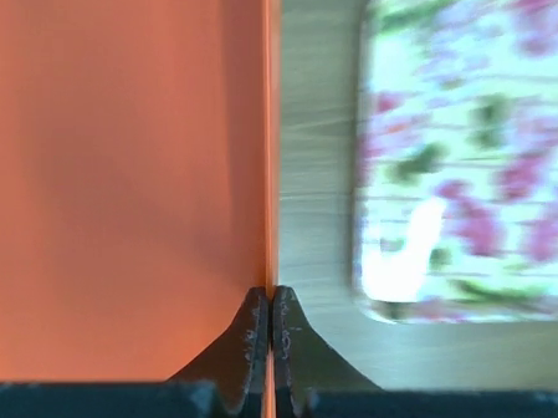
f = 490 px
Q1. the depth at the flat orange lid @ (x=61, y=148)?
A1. about 6.1 in

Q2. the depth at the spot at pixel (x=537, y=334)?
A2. about 13.9 in

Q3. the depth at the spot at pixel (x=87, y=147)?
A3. about 6.1 in

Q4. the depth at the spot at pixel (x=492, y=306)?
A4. about 13.3 in

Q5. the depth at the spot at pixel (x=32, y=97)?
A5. about 5.9 in

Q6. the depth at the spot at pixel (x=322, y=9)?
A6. about 11.9 in

